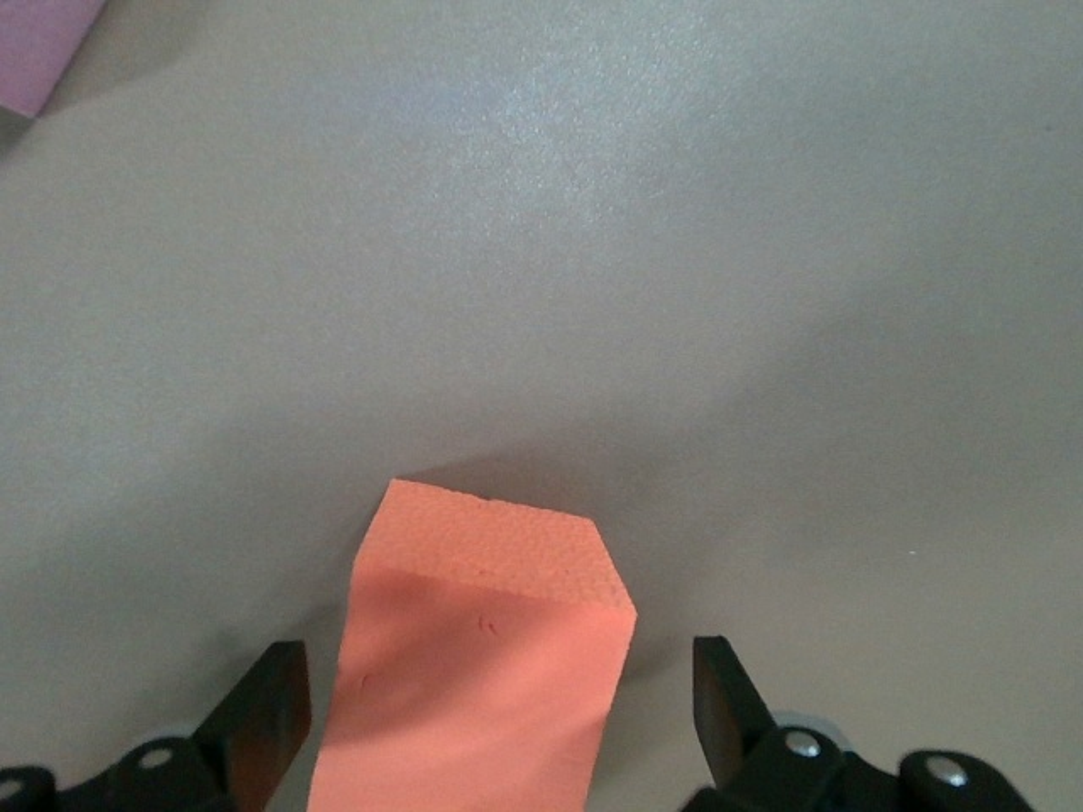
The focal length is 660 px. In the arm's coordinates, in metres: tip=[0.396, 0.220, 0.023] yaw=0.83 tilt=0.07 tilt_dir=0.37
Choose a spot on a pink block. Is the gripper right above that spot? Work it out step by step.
Pink block: pixel (43, 32)
Going straight down, the gripper lands at: (501, 647)
Error right in the image ≈ -0.102 m
Error up in the image ≈ 0.149 m
Image right, in the arm's axes = (cos(yaw), sin(yaw)) = (cos(0.83), sin(0.83)) = (0.675, 0.738)
Image up, in the arm's axes = (-sin(yaw), cos(yaw)) = (-0.738, 0.675)
Move = error right × image right + error up × image up = -0.102 × (0.675, 0.738) + 0.149 × (-0.738, 0.675) = (-0.179, 0.025) m
Target = tip + move = (0.396, 0.220) + (-0.179, 0.025) = (0.217, 0.245) m
Length of the move = √((-0.179)² + 0.025²) = 0.181 m
Lined up (within 0.02 m)? 0.181 ≥ 0.02, so no
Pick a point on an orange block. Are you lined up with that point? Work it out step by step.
Orange block: pixel (491, 621)
Going straight down, the gripper lands at: (501, 647)
Error right in the image ≈ -0.001 m
Error up in the image ≈ 0.022 m
Image right, in the arm's axes = (cos(yaw), sin(yaw)) = (cos(0.83), sin(0.83)) = (0.675, 0.738)
Image up, in the arm's axes = (-sin(yaw), cos(yaw)) = (-0.738, 0.675)
Move = error right × image right + error up × image up = -0.001 × (0.675, 0.738) + 0.022 × (-0.738, 0.675) = (-0.017, 0.014) m
Target = tip + move = (0.396, 0.220) + (-0.017, 0.014) = (0.379, 0.234) m
Length of the move = √((-0.017)² + 0.014²) = 0.022 m
Lined up (within 0.02 m)? 0.022 ≥ 0.02, so no
